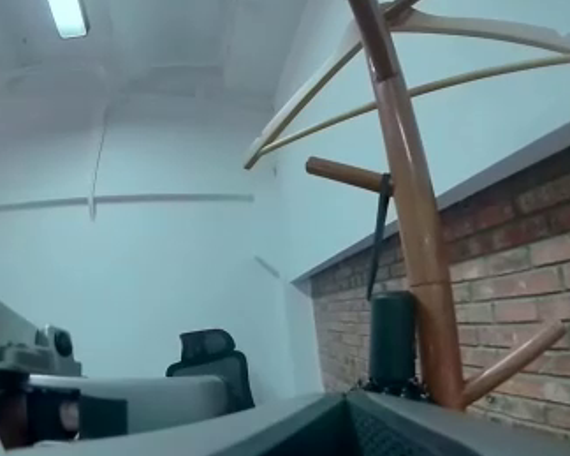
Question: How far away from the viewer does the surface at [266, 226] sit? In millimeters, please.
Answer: 2101 millimeters.

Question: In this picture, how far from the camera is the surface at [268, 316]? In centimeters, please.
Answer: 186.9 centimeters or so.

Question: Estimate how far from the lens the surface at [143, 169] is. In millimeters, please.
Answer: Its depth is about 2053 millimeters.

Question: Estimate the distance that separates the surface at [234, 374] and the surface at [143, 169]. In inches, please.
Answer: Looks like 65.0 inches.

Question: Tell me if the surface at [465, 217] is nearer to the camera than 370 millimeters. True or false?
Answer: False.

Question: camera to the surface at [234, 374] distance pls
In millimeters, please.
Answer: About 1454 millimeters.

